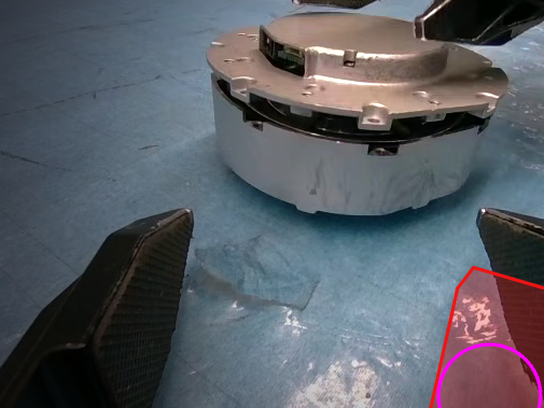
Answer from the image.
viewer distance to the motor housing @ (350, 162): 11.1 centimeters.
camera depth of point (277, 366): 9.6 centimeters.
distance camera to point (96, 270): 7.2 centimeters.
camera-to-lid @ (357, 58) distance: 11.0 centimeters.
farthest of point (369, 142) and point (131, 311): Point (369, 142).
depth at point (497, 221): 9.0 centimeters.
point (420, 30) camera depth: 10.2 centimeters.
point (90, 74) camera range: 21.1 centimeters.
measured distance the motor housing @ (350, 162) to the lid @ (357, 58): 2.8 centimeters.
